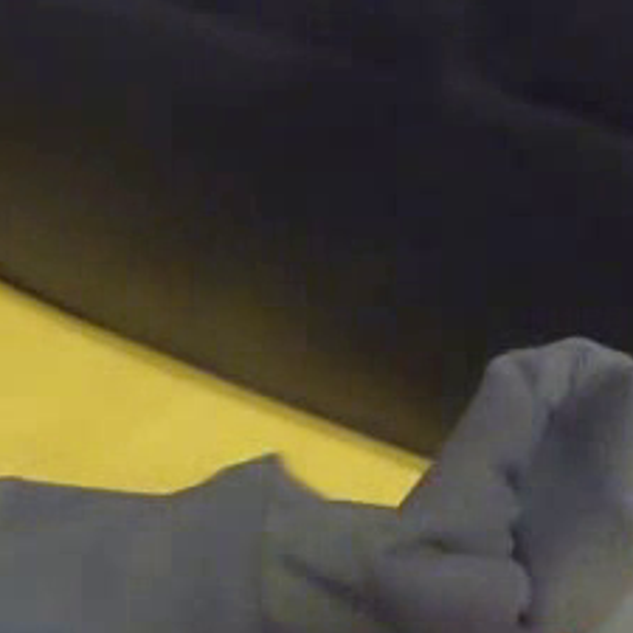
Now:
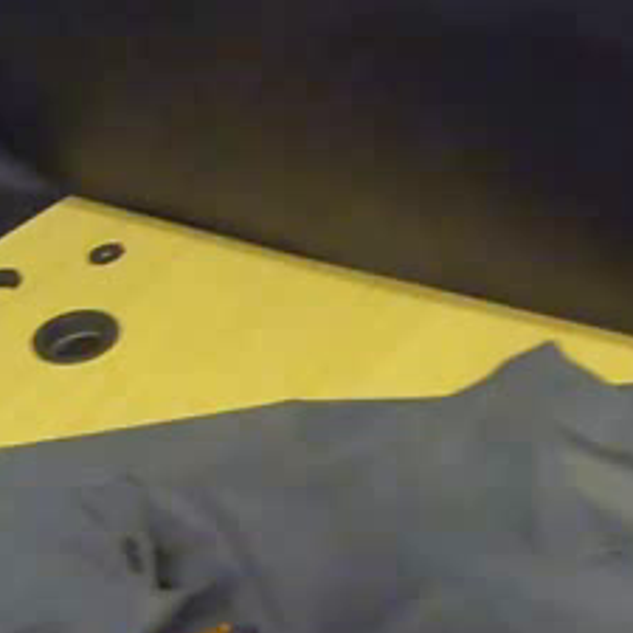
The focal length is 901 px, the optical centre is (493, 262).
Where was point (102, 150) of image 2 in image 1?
out of view
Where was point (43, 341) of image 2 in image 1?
out of view
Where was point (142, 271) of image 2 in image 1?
out of view
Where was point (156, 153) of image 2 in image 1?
out of view
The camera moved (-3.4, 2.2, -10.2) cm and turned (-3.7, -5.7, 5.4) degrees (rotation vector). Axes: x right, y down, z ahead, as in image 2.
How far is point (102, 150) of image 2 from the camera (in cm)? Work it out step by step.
In image 1: out of view, so can't triangulate
Depth by eye ≈ 54.6 cm
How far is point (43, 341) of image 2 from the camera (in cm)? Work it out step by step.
In image 1: out of view, so can't triangulate
Depth by eye ≈ 49.5 cm
